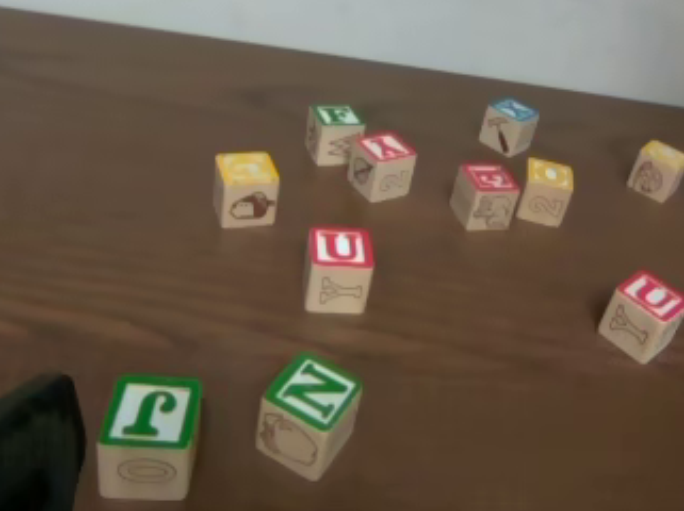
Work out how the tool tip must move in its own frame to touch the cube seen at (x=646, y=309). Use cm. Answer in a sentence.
Using the gripper's own axes, the move from the fingertips to the cube seen at (x=646, y=309) is 11.9 centimeters to the right, 14.2 centimeters down and 20.8 centimeters forward.
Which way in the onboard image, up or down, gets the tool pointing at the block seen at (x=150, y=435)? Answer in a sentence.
Go down to aim at the block seen at (x=150, y=435).
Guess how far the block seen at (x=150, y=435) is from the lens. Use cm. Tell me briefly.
23.4 centimeters.
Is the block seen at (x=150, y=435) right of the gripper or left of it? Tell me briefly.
left
